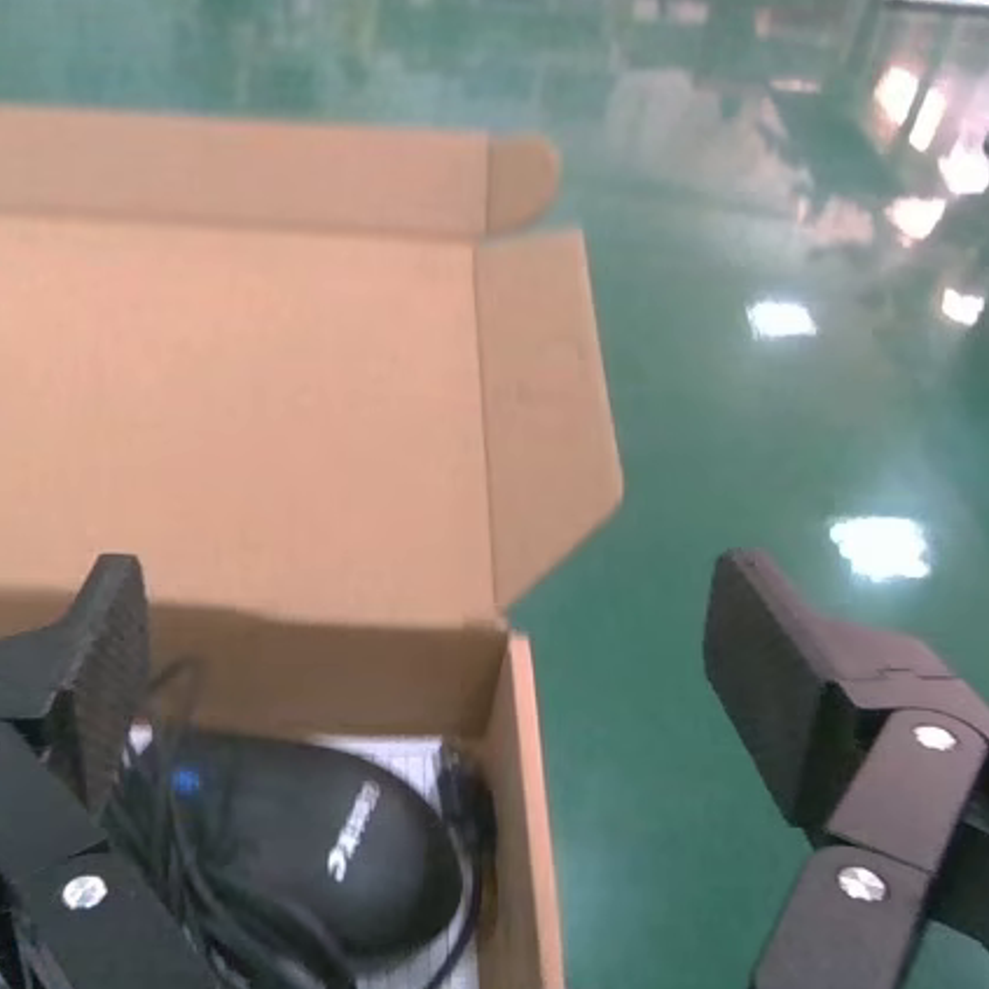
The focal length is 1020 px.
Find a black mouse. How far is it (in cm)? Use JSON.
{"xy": [307, 821], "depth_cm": 28.0}
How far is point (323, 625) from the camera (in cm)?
28.1
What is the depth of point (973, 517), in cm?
41.7
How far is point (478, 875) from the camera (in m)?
0.276
